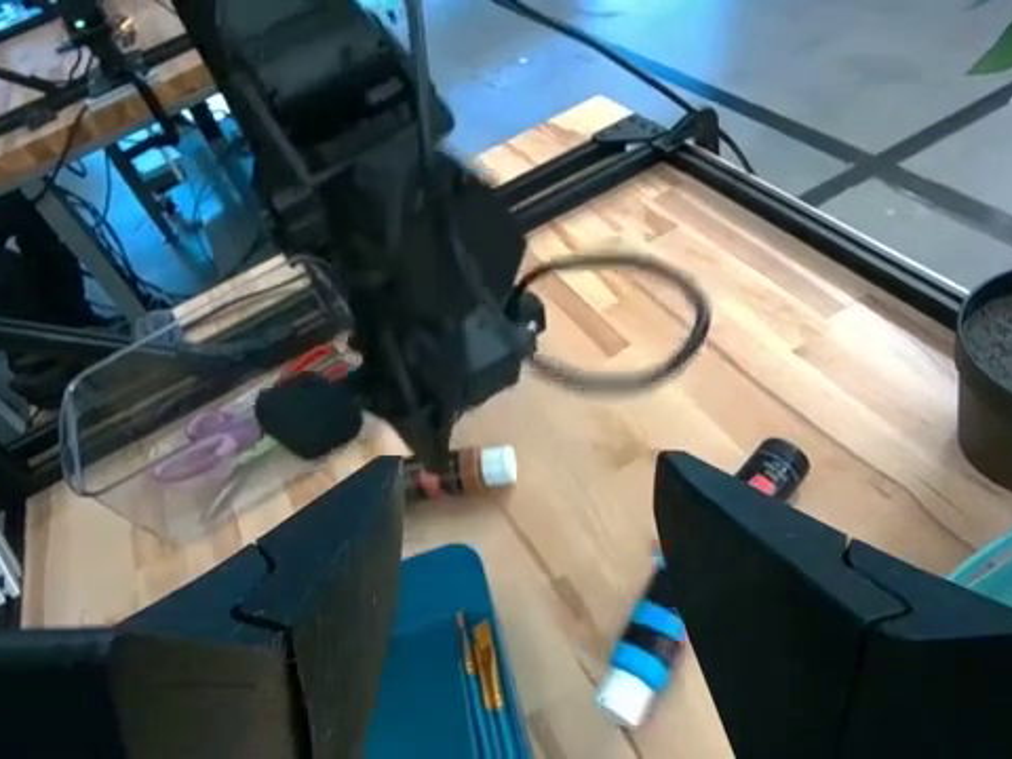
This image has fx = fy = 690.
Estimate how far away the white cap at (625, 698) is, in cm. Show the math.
Actual size ~ 2.6 cm
Edges: (602, 685), (646, 710)
Size in pixels = sqrt((646 - 602)**2 + (710 - 685)**2) = 51 px
Distance = focal length * actual size / size in pixels = 690 * 2.6 / 51 = 35.2 cm
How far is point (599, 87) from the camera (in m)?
2.668
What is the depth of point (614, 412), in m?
0.532
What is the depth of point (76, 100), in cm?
143.1
